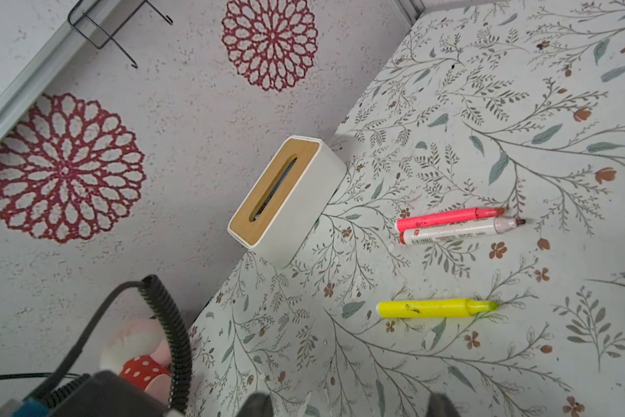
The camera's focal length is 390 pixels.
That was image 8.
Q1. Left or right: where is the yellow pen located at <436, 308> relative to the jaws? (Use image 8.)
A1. right

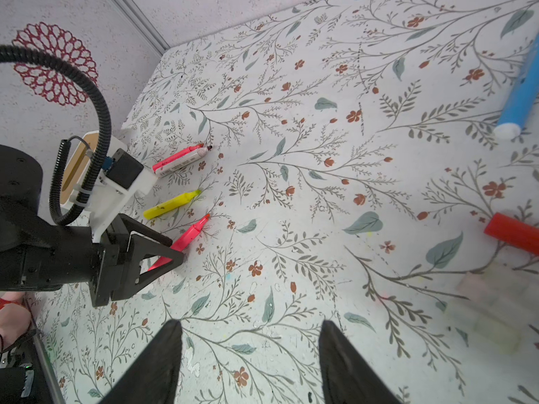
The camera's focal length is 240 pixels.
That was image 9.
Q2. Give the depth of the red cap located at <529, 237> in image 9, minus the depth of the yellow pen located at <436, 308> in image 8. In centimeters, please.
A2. -19.2

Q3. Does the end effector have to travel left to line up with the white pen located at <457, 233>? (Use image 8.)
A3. Nope.

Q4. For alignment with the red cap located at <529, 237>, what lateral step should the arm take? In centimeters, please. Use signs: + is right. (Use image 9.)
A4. 18.6

